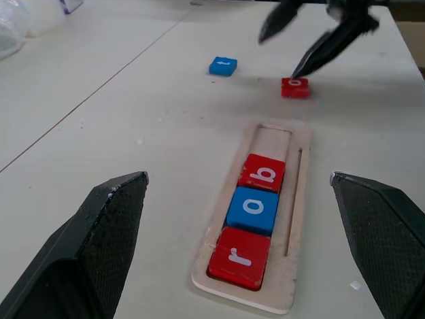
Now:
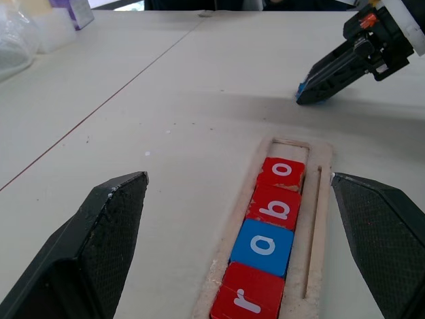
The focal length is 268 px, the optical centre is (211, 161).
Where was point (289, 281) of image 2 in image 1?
[273, 243]
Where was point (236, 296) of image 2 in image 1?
[230, 254]
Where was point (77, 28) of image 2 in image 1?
[66, 12]
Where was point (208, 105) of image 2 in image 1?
[200, 92]
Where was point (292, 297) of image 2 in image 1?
[276, 255]
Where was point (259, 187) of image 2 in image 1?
[247, 165]
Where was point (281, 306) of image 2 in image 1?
[267, 262]
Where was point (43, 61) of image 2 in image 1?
[33, 45]
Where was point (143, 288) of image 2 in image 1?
[147, 250]
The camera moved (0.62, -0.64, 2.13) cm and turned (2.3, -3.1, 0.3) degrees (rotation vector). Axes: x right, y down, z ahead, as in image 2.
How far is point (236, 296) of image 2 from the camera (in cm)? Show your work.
In image 1: (230, 254)
Lens distortion: small
Corrected for the turn = (230, 254) rotated by (-2.3, 3.1, -0.3) degrees = (246, 267)
Shift in y = 267 - 296 = -29 px
Pixels from centre = 267 - 161 = 106 px
Depth = (focal length · move down - pixels from centre · move ahead) / shift = (268 · (-0.64) - 106 · 2.13) / (-29) = (-171.52 - 225.78) / (-29) = -397.3 / (-29) = 13.7 cm
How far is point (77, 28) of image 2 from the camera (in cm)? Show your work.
In image 1: (66, 12)
Lens distortion: small
Corrected for the turn = (66, 12) rotated by (-2.3, 3.1, -0.3) degrees = (86, 30)
Shift in x = 86 - 77 = 9 px, too small to triangulate
Depth ≈ 53.7 cm
